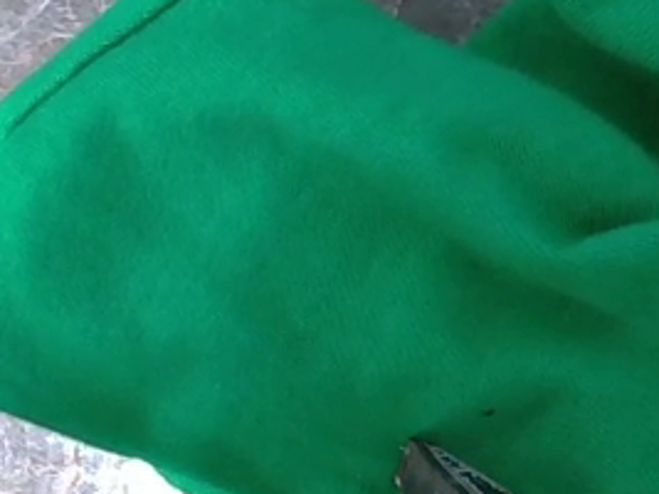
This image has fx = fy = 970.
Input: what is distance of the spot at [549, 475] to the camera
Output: About 139 mm
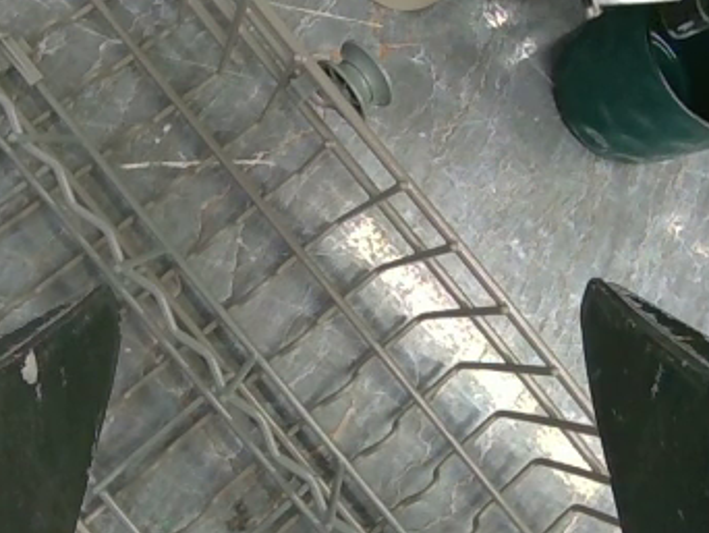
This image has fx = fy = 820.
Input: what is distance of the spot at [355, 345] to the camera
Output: About 378 mm
